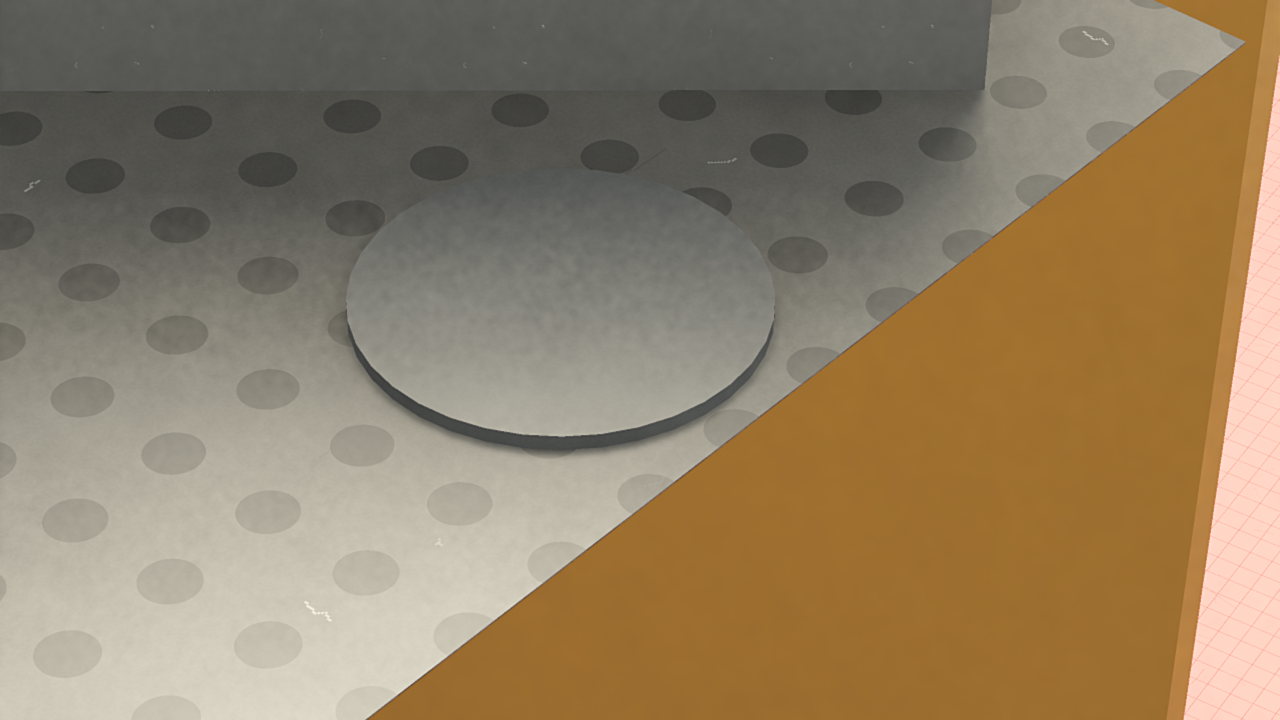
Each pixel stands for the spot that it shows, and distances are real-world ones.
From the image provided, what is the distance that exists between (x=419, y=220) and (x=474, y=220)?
1.3 centimetres

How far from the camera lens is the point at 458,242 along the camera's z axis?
2.941ft

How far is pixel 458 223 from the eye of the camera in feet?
2.960

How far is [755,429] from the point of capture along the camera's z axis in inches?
64.24

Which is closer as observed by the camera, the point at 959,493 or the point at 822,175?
the point at 822,175

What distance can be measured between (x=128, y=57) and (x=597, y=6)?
119 mm

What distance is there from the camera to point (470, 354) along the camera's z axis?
86.4 centimetres

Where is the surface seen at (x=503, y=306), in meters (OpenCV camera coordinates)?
(-0.032, -0.012, 0.878)

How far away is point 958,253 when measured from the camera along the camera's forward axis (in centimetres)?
90.2

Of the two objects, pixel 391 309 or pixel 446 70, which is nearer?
pixel 391 309

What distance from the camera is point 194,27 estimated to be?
93.8 cm

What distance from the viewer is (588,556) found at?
5.719 ft

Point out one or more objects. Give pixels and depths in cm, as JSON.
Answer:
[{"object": "coaster", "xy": [560, 308], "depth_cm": 87.8}]

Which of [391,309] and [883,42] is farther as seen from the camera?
[883,42]

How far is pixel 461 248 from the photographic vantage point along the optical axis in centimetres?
89.5

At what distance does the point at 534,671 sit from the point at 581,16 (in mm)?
908

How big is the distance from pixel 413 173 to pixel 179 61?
0.229 ft

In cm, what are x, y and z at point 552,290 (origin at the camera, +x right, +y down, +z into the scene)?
(-2.1, -1.6, 88.3)
